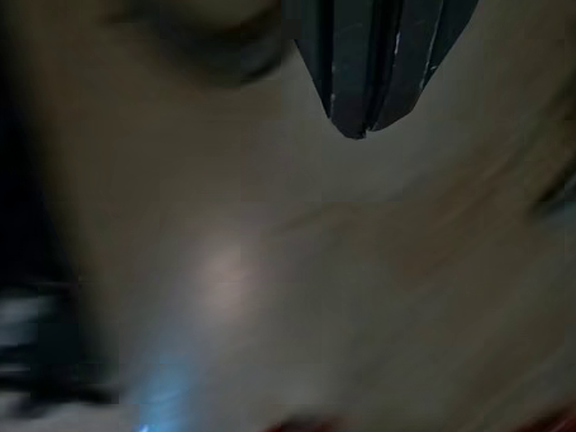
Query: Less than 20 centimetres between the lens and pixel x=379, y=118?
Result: yes
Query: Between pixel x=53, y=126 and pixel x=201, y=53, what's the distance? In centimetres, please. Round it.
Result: ~7 centimetres
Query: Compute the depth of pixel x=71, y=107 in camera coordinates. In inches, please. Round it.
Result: 7 inches from the camera.
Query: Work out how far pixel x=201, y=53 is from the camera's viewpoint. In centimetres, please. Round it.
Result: It's roughly 15 centimetres from the lens.
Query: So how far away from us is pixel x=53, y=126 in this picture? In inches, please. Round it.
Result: Around 7 inches.
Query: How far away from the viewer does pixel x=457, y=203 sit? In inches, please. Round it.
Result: 8 inches, roughly.
